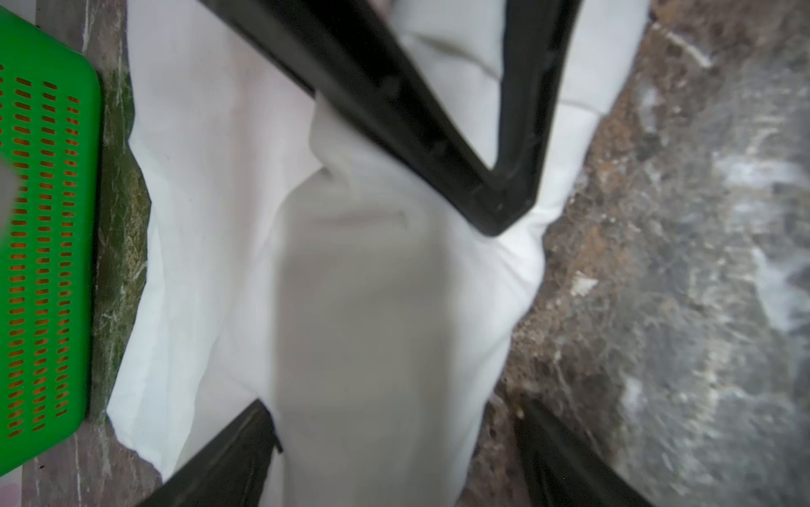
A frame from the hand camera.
Q1. In this image, how far are the gripper's fingertips from the white fabric shorts near <209, 229>?
A1. 0.134 m

